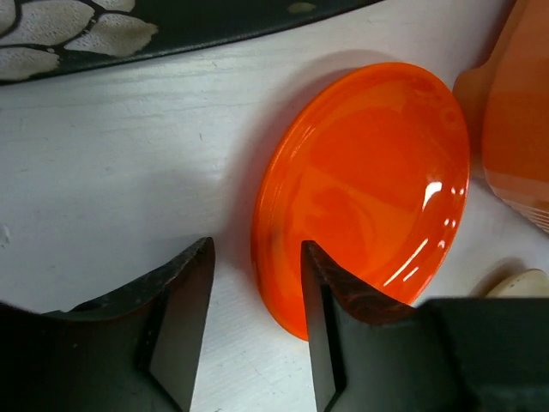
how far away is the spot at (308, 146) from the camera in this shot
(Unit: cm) Around 15.4 centimeters.
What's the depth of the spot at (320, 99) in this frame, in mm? Looks like 144 millimeters.
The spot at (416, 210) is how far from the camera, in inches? Close to 8.2 inches.
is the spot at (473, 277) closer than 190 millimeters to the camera no
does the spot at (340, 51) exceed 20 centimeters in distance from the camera no
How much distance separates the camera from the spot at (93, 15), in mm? Maybe 94 millimeters.
